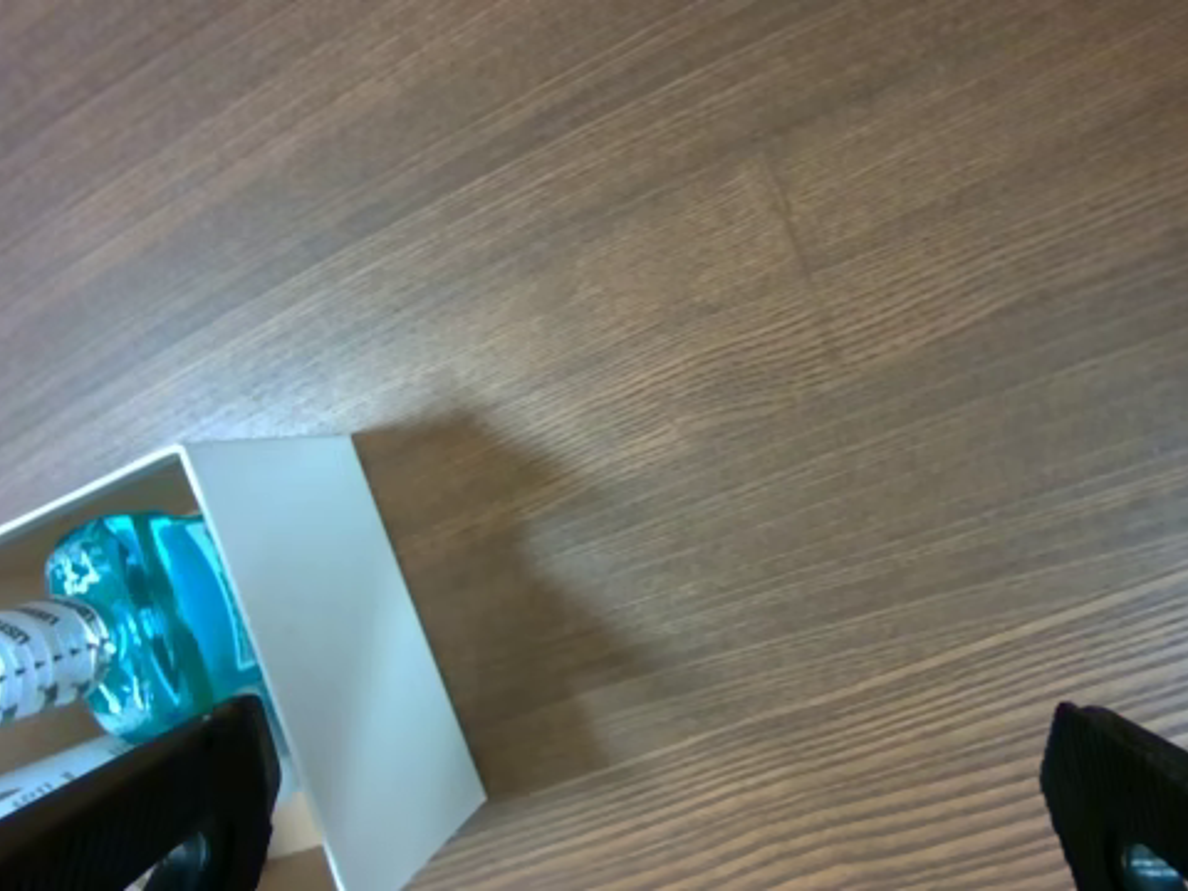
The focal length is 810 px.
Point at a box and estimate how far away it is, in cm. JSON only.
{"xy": [278, 491], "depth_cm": 32.0}
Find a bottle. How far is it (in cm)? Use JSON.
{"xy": [129, 644], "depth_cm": 25.3}
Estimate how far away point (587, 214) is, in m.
0.355
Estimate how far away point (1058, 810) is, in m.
0.095
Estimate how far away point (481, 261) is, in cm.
36.6
